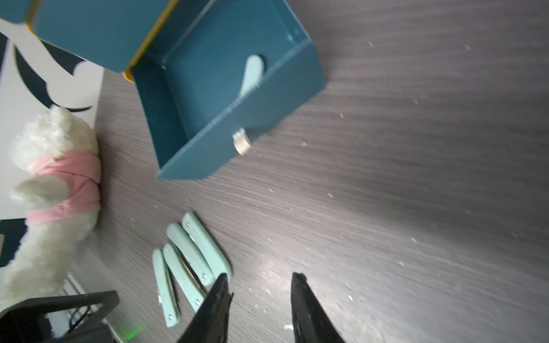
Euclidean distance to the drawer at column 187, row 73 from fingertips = 282 mm
